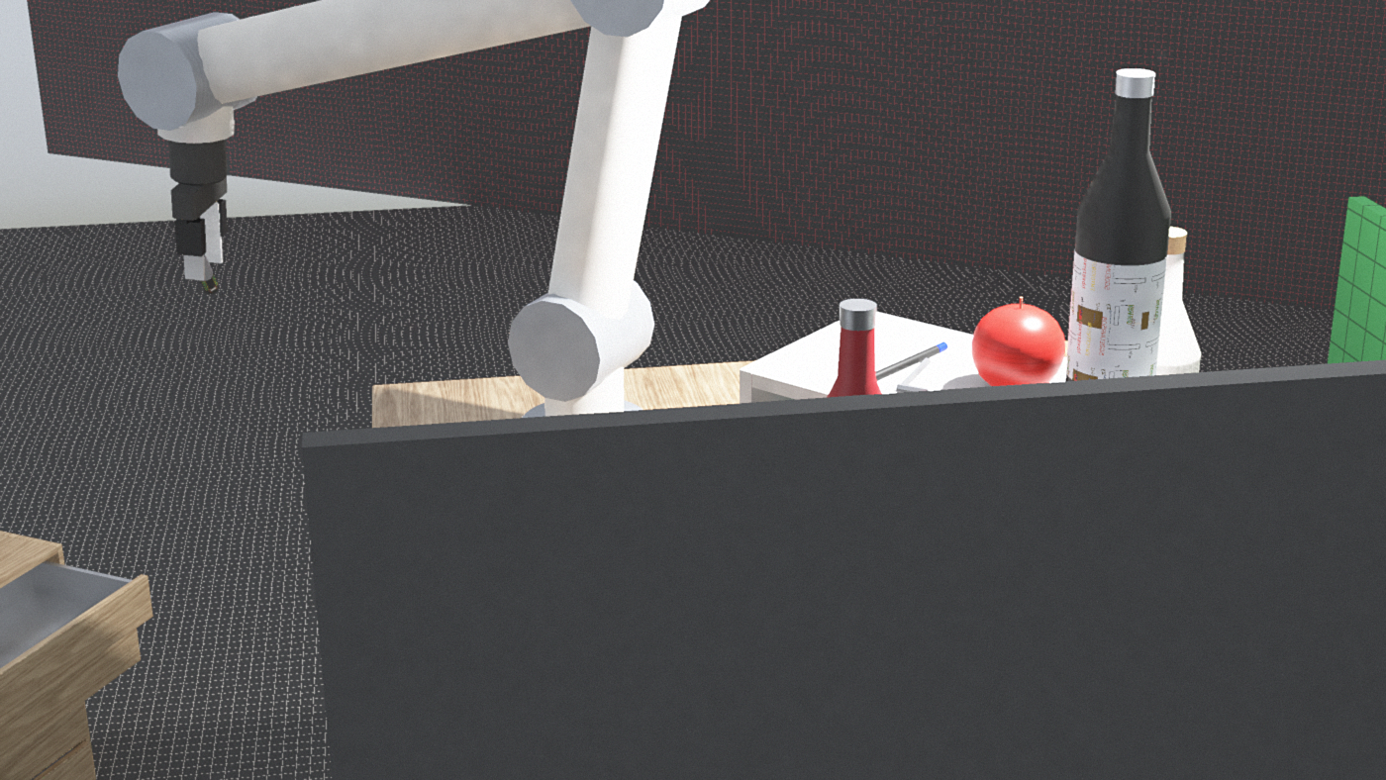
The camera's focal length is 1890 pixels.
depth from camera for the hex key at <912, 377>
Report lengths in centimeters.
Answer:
171
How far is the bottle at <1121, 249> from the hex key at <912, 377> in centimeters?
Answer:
25
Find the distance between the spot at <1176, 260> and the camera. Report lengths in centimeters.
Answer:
170
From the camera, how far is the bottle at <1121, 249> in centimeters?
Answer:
154
